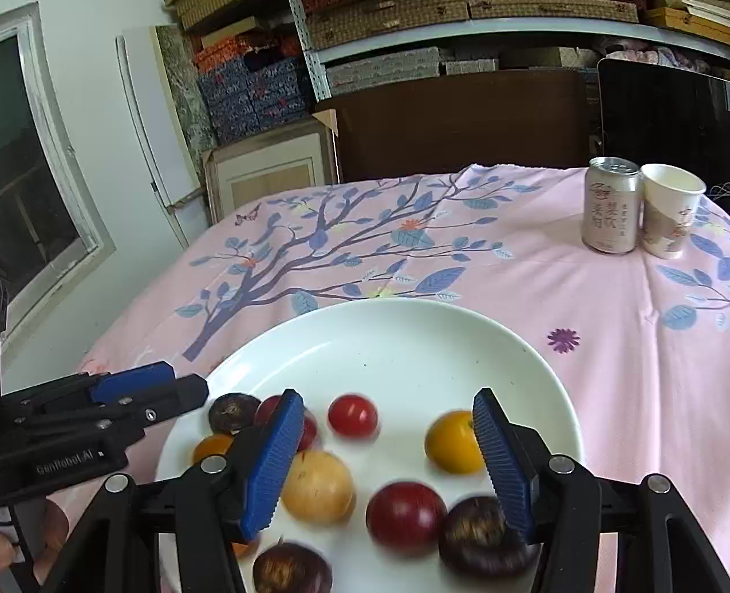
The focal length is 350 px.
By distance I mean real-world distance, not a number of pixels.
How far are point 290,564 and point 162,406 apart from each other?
3.85 inches

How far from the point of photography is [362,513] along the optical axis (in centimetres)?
17.0

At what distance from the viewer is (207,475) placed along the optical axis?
7.0cm

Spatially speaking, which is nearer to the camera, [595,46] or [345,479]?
[345,479]

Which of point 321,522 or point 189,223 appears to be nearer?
point 321,522

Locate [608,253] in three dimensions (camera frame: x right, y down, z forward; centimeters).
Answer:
(24.9, -4.7, 30.0)

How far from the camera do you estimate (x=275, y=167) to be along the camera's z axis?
1240 mm

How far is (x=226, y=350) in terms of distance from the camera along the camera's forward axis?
1.080 ft

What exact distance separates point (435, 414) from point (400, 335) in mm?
69

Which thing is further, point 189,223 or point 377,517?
point 189,223

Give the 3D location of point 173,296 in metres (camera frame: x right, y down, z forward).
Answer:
(-0.272, -0.001, 0.448)

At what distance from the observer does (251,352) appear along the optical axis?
265mm

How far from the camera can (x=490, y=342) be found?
21.8cm

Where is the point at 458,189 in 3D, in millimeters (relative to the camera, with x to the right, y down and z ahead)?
(132, -154, 479)

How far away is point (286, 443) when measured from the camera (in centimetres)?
10.1

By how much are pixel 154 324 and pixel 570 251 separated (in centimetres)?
50.1

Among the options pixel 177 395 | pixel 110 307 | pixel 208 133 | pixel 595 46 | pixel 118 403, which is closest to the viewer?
pixel 118 403

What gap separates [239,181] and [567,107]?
1.22 m

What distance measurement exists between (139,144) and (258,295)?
124.1cm

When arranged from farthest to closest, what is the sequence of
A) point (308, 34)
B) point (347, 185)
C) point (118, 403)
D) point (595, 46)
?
point (308, 34) > point (595, 46) > point (347, 185) > point (118, 403)

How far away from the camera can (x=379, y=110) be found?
105.0 centimetres

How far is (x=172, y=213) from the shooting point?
52.20 inches

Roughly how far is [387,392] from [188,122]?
1.57 metres
